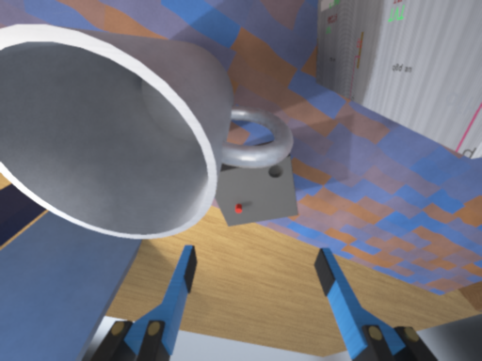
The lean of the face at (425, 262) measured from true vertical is 90°.
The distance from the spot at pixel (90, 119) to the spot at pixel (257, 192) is 12 cm.
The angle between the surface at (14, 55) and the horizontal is 90°.
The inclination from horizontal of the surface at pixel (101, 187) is 90°.
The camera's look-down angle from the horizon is 54°.
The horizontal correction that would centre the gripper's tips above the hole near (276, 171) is 3 cm.
